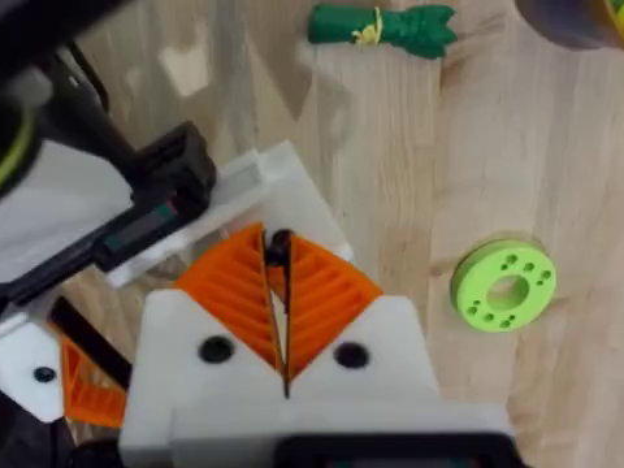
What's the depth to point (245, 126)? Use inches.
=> 13.9 in
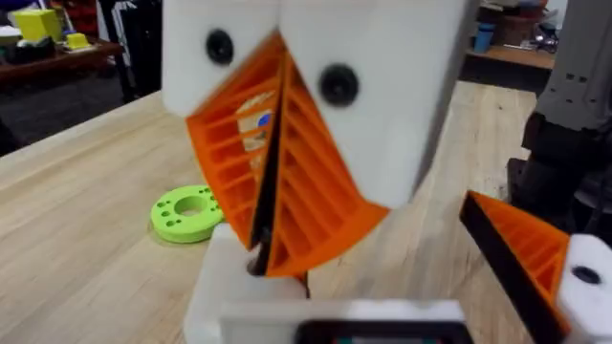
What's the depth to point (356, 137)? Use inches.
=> 4.0 in
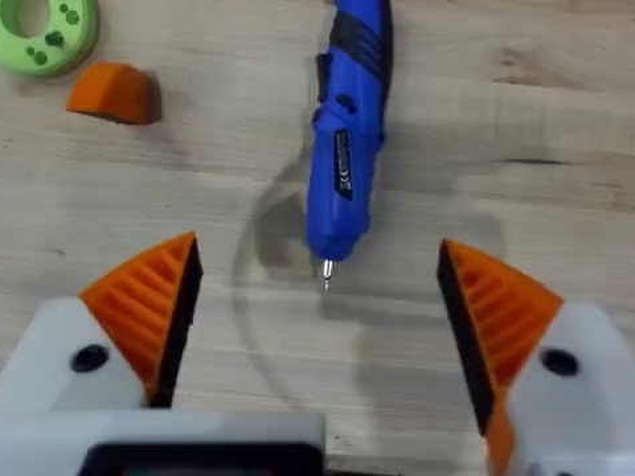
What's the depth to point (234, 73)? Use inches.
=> 14.7 in
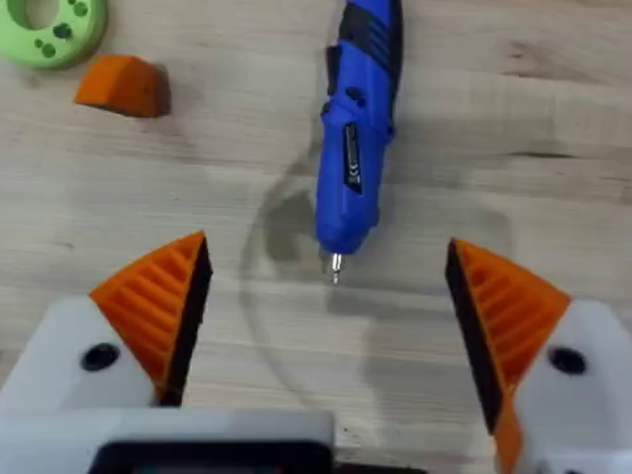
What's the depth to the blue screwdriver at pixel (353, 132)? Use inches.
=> 13.2 in
